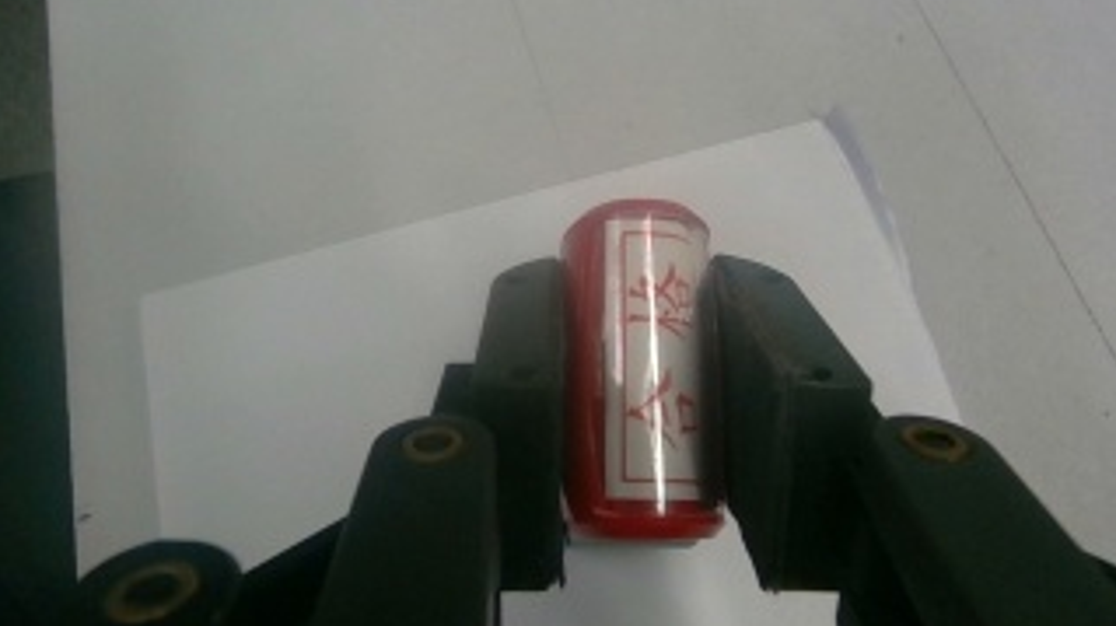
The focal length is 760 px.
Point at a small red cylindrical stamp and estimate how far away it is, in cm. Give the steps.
Location: (634, 253)
Opposite edges: (640, 200), (645, 536)
Apparent size = sqrt((645 - 640)^2 + (536 - 200)^2) = 336 px
True size: about 4.3 cm
Depth = focal length * true size / apparent size = 760 * 4.3 / 336 = 9.7 cm
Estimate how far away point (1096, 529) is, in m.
0.14
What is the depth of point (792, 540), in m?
0.08
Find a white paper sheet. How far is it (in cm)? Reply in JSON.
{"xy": [299, 347], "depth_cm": 14.8}
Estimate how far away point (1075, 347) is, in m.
0.15
